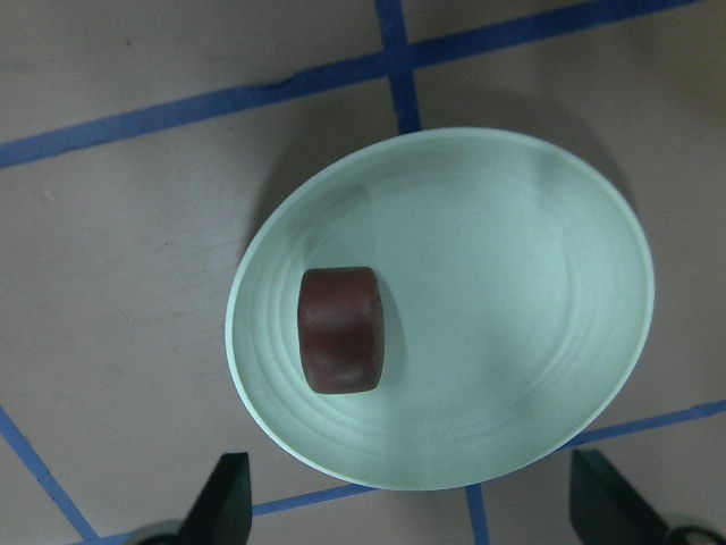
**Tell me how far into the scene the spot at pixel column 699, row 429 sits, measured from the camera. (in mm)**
324 mm

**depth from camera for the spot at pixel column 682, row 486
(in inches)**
13.7 in

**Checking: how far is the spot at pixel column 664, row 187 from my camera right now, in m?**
0.245 m

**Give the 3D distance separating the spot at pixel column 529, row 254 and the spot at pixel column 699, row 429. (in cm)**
18.1 cm

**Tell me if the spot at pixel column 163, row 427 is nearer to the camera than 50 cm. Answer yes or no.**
yes

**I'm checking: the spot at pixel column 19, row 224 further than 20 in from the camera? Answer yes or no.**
no

